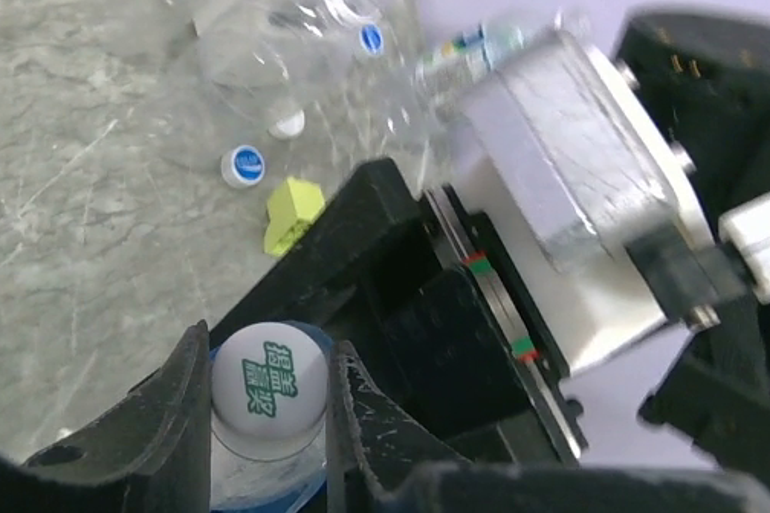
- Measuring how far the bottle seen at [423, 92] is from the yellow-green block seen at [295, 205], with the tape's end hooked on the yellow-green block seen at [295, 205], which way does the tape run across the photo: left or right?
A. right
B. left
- A. right
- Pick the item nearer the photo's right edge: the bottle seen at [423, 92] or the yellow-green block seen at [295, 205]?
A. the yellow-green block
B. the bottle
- B. the bottle
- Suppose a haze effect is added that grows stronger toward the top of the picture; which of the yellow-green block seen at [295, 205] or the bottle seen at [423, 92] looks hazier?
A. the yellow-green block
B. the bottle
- B. the bottle
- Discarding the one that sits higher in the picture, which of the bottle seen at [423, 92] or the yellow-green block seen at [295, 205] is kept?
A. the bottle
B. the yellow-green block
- B. the yellow-green block
